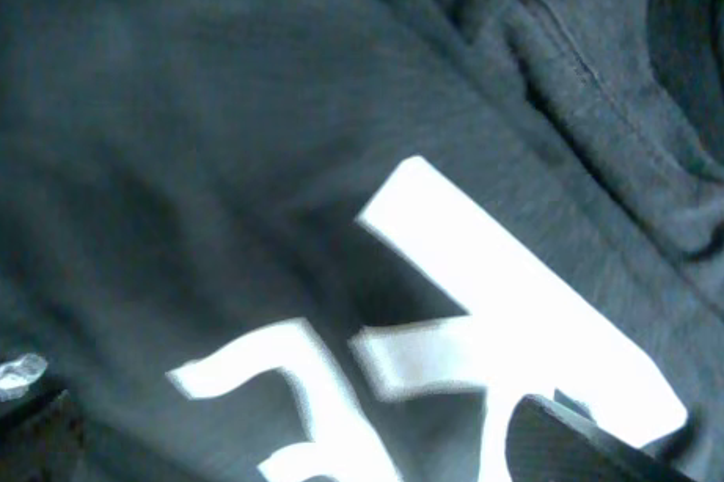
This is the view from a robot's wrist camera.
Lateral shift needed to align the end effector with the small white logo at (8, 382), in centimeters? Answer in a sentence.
I'd say 8.4 centimetres to the left.
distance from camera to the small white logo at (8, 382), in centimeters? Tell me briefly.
15.0 centimetres from the camera.
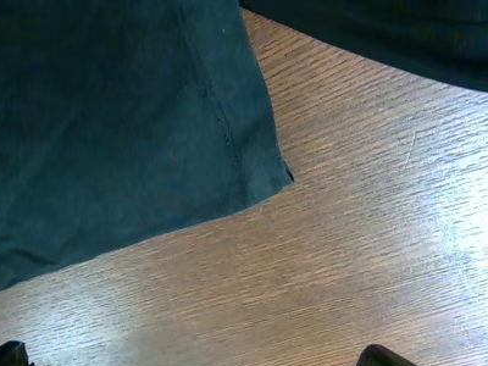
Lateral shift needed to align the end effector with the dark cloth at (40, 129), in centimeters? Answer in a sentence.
I'd say 7.6 centimetres to the left.
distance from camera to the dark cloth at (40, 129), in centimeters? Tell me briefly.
19.5 centimetres from the camera.
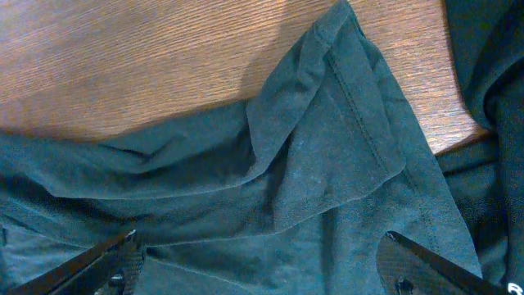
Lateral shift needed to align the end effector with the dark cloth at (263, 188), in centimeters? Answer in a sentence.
I'd say 0.2 centimetres to the right.
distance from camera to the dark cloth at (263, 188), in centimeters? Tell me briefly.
23.1 centimetres from the camera.
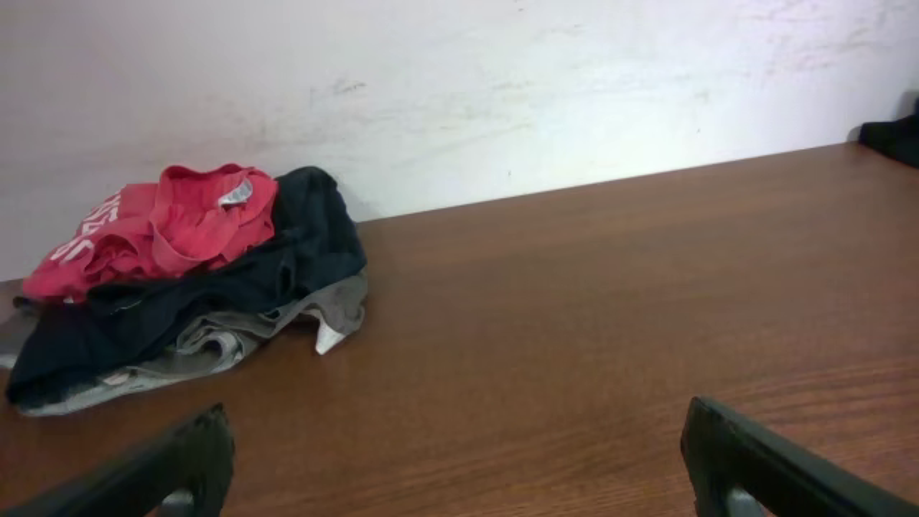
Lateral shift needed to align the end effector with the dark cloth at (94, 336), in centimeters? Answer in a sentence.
I'd say 29.1 centimetres to the left.
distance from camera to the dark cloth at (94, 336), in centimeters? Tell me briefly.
36.6 centimetres from the camera.
